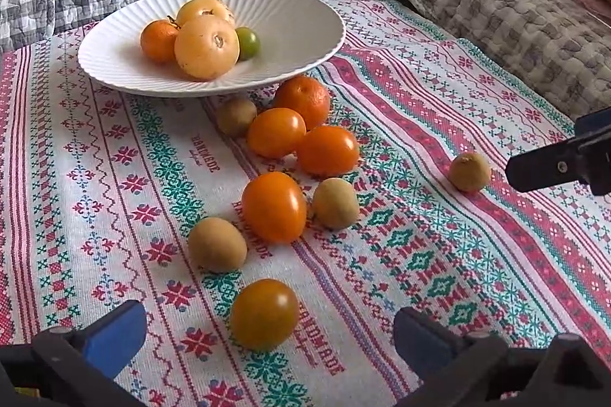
Prompt: In a left-to-right mirrored copy of this picture, which half holds the part of the patterned cloth near (x=3, y=177): left or right?
Response: right

Prompt: Would turning the camera right swing it toward or away from the patterned cloth near (x=3, y=177)?
Response: away from

Prompt: Is `depth(the small orange-yellow tomato near (x=263, y=313)) - depth(the mandarin near (x=302, y=101))` positive or negative?
Response: negative

